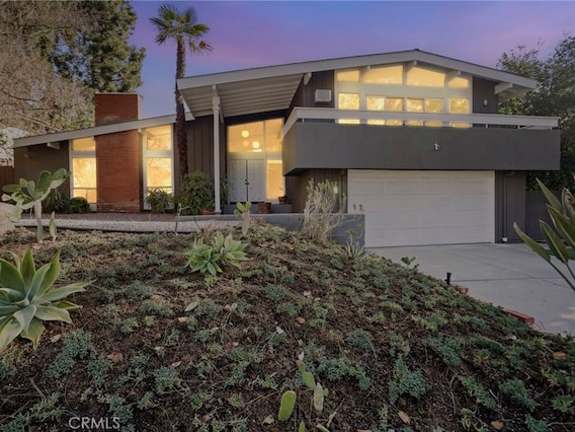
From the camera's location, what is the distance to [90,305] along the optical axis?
2.33 meters

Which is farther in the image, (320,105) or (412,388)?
(320,105)

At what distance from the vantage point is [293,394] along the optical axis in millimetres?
1480

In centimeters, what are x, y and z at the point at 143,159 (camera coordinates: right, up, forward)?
(-524, 204, 1134)

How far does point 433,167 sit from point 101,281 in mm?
8827

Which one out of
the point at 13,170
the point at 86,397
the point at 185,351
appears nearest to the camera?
the point at 86,397

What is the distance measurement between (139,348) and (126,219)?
7.29 metres

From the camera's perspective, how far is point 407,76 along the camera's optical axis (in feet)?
33.6

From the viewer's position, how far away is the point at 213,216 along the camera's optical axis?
7593 millimetres

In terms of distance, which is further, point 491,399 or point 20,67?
point 20,67

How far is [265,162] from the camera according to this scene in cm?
1222

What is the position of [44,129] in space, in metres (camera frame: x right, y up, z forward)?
(-12.84, 4.56, 16.36)

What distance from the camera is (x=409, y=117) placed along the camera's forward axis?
905 cm

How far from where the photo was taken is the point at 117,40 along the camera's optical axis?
21346 mm

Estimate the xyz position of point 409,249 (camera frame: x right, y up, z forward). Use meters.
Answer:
(3.40, -0.95, 8.91)

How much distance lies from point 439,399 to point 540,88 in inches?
656

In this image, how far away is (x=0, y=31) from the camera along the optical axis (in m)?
12.9

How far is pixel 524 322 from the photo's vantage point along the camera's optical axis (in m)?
3.08

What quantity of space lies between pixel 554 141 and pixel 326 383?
11469mm

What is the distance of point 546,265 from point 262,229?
21.3ft

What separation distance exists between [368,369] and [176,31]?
36.7ft

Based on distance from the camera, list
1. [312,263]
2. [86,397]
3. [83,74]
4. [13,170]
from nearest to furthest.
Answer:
1. [86,397]
2. [312,263]
3. [13,170]
4. [83,74]

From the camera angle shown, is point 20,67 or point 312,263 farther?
point 20,67
